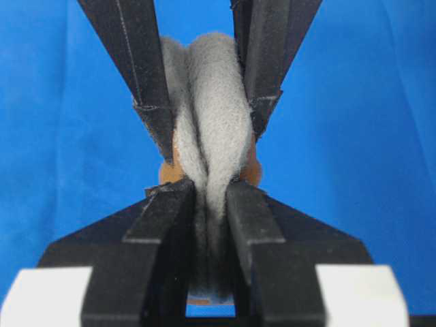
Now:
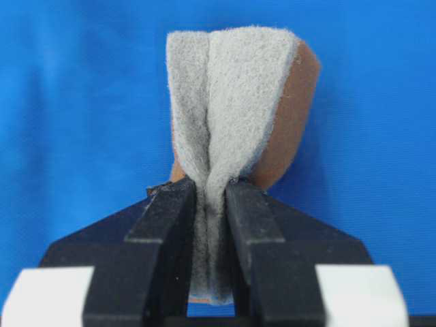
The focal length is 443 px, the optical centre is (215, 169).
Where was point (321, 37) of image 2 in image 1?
hidden
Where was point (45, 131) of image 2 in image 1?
[44, 227]
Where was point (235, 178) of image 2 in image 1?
moved
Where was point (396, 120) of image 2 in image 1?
hidden
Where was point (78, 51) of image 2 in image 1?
[68, 178]
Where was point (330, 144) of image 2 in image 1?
hidden
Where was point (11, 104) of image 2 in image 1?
[23, 211]
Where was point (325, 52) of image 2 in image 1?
hidden
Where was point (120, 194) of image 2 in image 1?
hidden
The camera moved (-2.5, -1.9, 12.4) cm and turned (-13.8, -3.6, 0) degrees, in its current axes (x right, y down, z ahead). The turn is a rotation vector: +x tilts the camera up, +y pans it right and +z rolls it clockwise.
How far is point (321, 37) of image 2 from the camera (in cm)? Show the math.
Match in image 1: hidden, so can't triangulate
Estimated depth ≈ 19.7 cm
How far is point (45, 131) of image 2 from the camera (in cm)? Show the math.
Match in image 1: (44, 227)
Lens distortion: small
Corrected for the turn = (44, 227) rotated by (13.8, 3.6, 0) degrees = (76, 120)
Parallax in x = 76 - 45 = 31 px
Pixels from centre = 76 - 215 = -139 px
Depth = (focal length × move right - pixels from centre × move ahead) / parallax = (443 × (-2.5) - (-139) × 12.4) / 31 = (-1107.5 - (-1723.6)) / 31 = 616.1 / 31 = 19.9 cm
